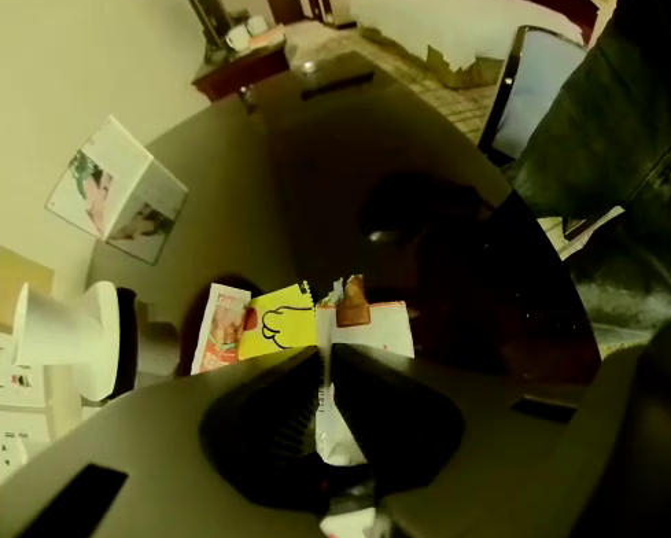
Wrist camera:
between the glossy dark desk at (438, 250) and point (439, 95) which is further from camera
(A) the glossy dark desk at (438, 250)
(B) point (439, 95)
B
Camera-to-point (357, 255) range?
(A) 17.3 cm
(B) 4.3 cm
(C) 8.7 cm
A
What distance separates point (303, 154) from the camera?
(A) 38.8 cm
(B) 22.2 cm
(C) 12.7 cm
B
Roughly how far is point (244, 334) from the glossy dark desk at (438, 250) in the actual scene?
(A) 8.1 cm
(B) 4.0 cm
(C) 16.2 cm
C
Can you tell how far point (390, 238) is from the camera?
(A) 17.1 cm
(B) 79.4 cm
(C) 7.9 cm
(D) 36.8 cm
A
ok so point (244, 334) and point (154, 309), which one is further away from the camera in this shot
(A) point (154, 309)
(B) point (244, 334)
A
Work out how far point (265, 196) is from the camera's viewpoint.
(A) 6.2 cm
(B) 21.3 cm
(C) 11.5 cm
B
